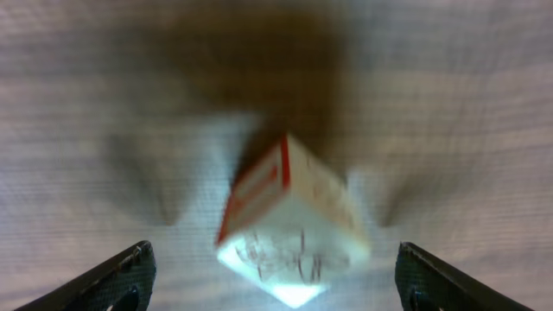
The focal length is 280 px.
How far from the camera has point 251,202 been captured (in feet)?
0.253

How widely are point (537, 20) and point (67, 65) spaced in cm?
13.2

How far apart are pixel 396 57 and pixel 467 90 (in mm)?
25

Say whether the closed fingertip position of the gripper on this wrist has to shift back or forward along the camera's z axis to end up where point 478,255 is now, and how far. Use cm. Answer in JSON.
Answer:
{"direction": "forward", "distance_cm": 1.8}

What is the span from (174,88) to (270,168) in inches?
1.47

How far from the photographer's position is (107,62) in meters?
0.081

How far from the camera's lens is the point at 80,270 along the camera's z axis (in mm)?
118

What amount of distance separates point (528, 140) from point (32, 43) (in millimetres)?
154

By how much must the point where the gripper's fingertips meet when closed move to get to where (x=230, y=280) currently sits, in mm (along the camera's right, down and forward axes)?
(-19, 20, 26)

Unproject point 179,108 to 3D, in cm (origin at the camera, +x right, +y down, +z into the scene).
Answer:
(-2.9, -1.4, 8.7)

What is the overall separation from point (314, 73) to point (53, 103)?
3.19 inches

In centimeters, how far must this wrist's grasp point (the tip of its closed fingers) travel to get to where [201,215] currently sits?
3.1

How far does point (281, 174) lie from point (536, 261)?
11.9 cm

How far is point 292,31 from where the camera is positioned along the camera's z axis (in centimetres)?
7.7

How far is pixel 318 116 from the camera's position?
3.44 inches

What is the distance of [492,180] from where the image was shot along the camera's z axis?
0.097 m

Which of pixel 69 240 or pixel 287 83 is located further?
pixel 69 240

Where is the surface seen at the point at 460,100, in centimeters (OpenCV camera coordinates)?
(5.7, -1.6, 8.5)

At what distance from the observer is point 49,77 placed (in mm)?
83

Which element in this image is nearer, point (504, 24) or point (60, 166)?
point (504, 24)

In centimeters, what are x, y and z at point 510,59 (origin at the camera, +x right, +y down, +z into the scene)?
(6.8, -2.7, 8.0)

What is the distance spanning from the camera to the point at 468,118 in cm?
8.8

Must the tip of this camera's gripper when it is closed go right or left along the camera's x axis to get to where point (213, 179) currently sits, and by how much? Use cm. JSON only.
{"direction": "left", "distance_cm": 2.1}

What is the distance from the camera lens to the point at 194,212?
104 mm
